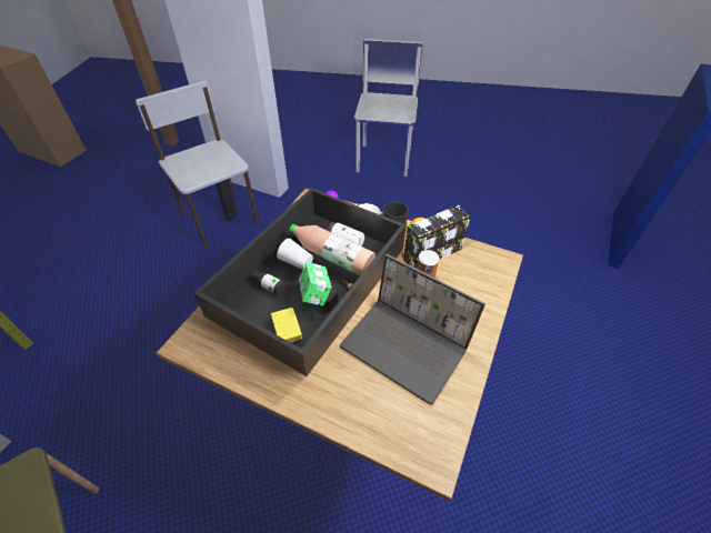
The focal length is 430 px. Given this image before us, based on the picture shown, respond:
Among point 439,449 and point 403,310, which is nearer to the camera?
point 439,449

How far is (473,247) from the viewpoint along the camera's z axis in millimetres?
1567

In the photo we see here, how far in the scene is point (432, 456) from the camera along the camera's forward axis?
1.065 m

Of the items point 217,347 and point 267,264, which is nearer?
point 217,347

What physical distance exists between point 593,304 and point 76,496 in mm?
2778

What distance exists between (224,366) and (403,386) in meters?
0.516

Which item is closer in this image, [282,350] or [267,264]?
[282,350]

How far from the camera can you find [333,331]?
4.130ft

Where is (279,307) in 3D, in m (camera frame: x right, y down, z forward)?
(-0.246, 0.131, 1.376)

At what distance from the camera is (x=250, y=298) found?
1400 millimetres

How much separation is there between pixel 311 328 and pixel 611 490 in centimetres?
154.0

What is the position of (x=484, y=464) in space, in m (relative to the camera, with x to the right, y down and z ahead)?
(0.576, 0.883, 1.897)

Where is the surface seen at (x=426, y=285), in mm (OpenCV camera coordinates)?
(203, 56, 1223)

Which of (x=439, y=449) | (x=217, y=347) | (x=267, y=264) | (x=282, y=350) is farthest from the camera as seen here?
(x=267, y=264)

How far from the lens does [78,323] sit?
7.881ft

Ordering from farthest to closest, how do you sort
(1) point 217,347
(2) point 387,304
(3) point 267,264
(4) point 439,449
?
(3) point 267,264 → (2) point 387,304 → (1) point 217,347 → (4) point 439,449

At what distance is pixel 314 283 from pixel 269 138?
1.840 m

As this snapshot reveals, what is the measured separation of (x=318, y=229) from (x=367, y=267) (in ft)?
0.695

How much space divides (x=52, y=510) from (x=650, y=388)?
2582 millimetres

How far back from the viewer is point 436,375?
1.202 meters

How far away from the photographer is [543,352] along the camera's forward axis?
228.4cm

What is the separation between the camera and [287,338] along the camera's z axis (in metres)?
1.257

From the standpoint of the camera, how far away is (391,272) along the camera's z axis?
1279mm
